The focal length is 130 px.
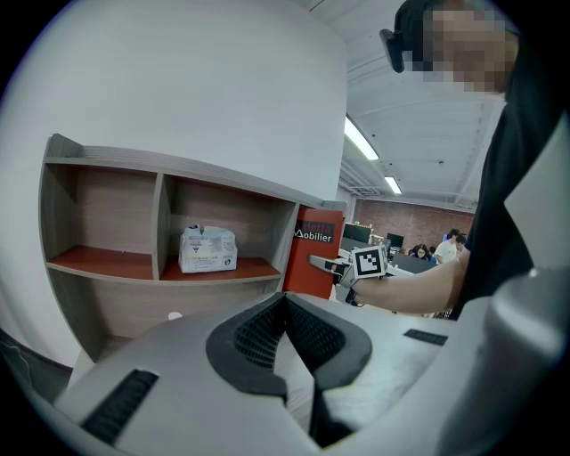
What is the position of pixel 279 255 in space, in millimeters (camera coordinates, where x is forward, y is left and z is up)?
(409, 19, -85)

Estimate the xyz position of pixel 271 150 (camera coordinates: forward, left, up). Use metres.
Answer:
(0.419, 0.048, 0.261)

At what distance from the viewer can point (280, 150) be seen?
17.25 inches

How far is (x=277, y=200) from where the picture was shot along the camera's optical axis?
1.360 ft

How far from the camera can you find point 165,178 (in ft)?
0.638

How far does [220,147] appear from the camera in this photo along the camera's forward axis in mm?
329

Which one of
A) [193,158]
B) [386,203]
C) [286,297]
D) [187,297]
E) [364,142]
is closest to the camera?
[286,297]

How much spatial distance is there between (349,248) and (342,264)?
254.7cm

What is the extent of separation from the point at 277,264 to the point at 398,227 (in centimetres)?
538.7

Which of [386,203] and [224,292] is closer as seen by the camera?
[224,292]

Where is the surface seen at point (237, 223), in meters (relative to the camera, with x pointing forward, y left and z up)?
(0.407, 0.150, 0.014)

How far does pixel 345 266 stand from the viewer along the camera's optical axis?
298 millimetres

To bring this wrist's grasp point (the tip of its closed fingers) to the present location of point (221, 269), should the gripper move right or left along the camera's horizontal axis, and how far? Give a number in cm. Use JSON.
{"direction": "left", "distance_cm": 16.8}

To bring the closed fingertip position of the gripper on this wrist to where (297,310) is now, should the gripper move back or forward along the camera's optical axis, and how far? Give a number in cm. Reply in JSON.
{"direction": "back", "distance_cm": 2.2}

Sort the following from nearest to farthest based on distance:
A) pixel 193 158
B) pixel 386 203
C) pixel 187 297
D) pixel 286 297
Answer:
pixel 286 297
pixel 193 158
pixel 187 297
pixel 386 203

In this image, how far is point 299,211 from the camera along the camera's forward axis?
0.387 metres

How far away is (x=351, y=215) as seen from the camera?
5012mm

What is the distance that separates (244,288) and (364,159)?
366.4 centimetres

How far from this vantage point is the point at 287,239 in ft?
1.269

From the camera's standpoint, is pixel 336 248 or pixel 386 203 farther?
pixel 386 203

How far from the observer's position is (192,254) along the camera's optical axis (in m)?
0.268

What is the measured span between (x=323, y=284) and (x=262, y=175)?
14.91 inches

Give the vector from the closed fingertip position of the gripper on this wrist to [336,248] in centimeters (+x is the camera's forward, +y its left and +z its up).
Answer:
(22.7, -12.5, -0.2)

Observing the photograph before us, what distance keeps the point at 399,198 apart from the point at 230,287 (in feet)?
18.795

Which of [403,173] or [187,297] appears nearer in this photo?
[187,297]

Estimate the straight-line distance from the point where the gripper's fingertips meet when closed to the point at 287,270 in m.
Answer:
0.301

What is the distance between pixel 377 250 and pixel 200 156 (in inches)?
19.43
